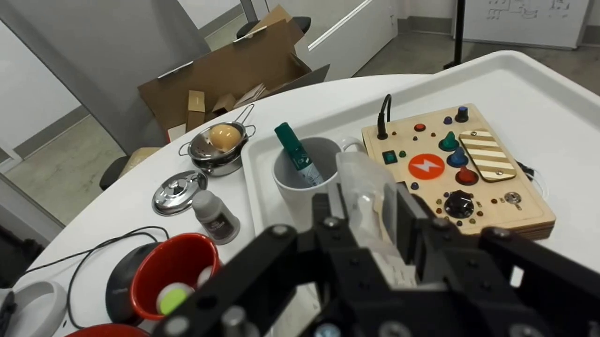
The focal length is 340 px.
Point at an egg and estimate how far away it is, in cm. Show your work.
Location: (226, 136)
Opposite edges: (213, 144), (235, 128)
Size in pixels = √((235 − 213)² + (144 − 128)²) = 27 px
Real size ≈ 4.7 cm
Distance from the camera = focal length × real size / size in pixels = 340 × 4.7 / 27 = 59.2 cm
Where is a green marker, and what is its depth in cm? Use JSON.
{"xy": [307, 170], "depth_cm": 38.6}
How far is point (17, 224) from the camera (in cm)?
120.9
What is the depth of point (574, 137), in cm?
42.1
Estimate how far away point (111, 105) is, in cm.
86.2
